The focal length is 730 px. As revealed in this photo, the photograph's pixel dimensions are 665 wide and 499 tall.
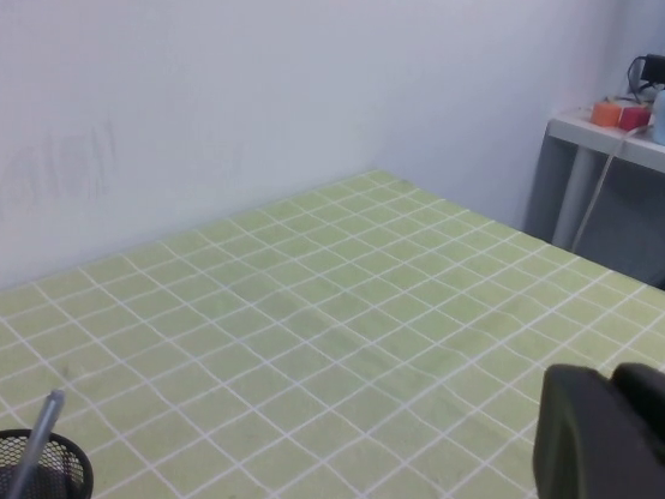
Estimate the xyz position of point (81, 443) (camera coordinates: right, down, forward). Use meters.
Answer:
(-0.184, 0.142, 0.530)

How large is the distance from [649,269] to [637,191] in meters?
0.38

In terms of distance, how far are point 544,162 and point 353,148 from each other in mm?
569

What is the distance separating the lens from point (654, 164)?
122.7 cm

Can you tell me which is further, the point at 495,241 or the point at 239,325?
the point at 495,241

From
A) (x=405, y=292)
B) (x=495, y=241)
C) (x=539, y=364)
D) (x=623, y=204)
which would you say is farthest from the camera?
(x=623, y=204)

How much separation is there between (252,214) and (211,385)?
31.4 centimetres

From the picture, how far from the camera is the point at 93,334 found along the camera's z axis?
0.64m

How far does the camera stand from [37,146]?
0.67 meters

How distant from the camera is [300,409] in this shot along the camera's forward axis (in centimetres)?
58.1

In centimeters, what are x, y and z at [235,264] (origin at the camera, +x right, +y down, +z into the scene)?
(-10.2, 1.6, 76.7)

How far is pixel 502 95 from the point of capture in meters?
1.20

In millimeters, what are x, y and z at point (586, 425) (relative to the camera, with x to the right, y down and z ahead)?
(32, 22, 92)

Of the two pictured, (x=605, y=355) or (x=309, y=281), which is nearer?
(x=605, y=355)

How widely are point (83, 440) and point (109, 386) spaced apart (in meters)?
0.06

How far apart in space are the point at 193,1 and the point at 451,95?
49.0 centimetres

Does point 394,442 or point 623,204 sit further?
point 623,204

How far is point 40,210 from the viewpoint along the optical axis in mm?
697

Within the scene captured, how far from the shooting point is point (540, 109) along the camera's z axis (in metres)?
1.31

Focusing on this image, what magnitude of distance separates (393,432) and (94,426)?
8.97 inches

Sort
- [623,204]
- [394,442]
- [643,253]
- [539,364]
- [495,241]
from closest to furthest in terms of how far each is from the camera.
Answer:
[394,442]
[539,364]
[495,241]
[623,204]
[643,253]

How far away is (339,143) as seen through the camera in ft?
3.15

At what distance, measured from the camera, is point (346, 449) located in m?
0.55
